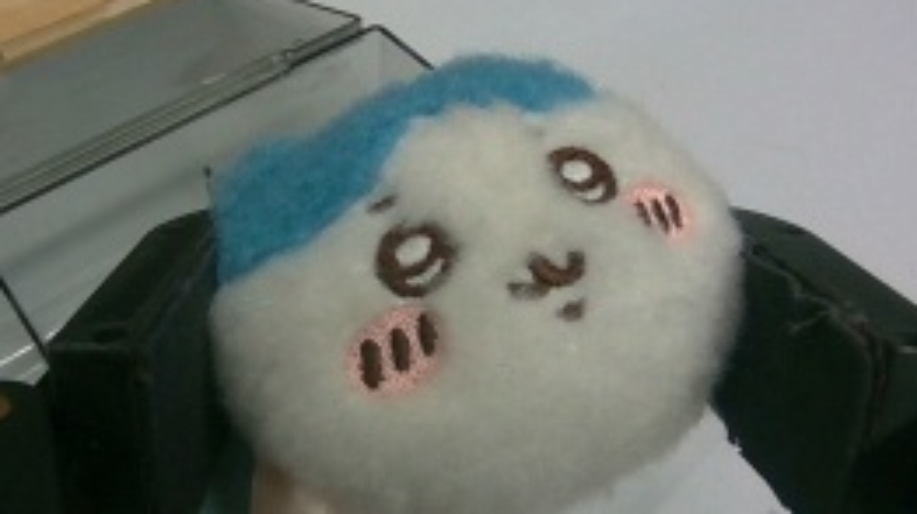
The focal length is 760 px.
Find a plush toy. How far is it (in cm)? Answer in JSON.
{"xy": [477, 295], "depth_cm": 6.6}
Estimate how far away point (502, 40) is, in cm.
29.2
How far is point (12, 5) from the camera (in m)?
0.33
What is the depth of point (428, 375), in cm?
6.5
